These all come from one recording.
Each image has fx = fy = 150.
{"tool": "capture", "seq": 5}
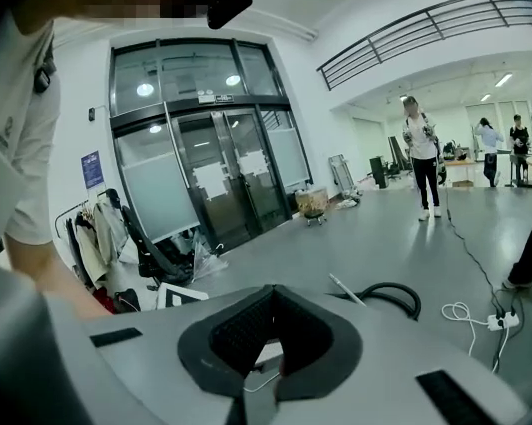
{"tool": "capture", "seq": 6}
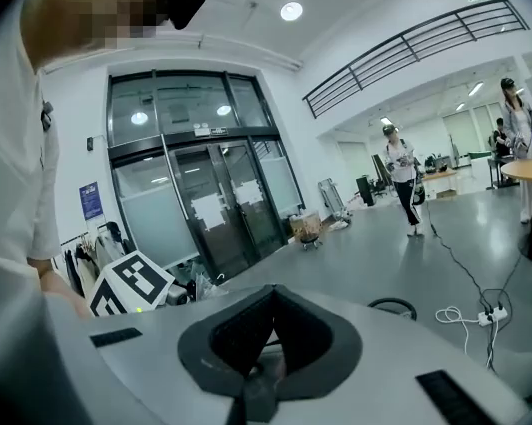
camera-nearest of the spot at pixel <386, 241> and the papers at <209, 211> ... The spot at pixel <386, 241>.
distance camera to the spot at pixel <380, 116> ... 11.0 ft.
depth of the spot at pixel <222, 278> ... 7.8 ft.
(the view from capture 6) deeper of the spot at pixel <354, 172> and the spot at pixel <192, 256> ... The spot at pixel <354, 172>.
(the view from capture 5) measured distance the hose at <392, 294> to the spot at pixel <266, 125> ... 10.8 ft.
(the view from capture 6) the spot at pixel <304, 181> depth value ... 11.2 ft.
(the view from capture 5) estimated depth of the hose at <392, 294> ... 2.6 ft.
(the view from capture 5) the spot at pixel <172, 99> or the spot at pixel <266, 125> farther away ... The spot at pixel <266, 125>.
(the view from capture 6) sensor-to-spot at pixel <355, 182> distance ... 17.0 ft.
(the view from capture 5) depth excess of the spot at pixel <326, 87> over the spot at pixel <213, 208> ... 2.6 ft.
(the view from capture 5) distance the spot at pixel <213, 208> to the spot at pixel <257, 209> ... 2.6 ft.
